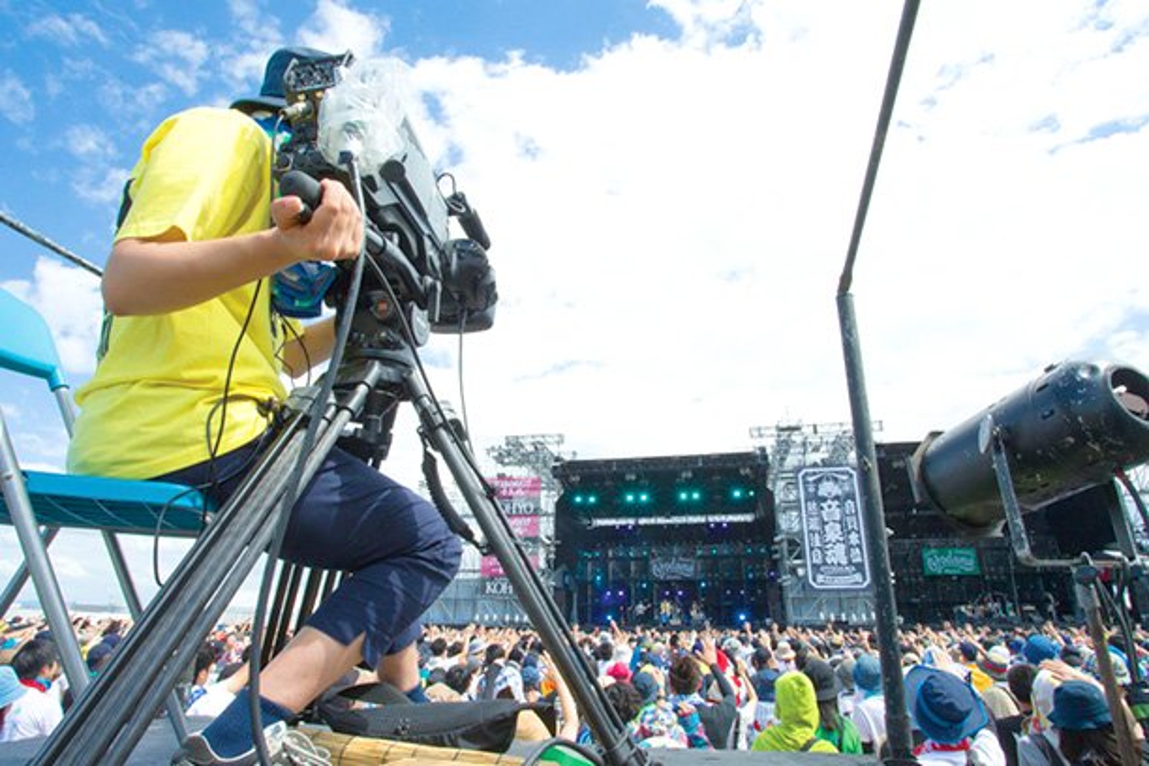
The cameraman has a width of 0.48 metres.
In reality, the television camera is 0.34 metres wide.
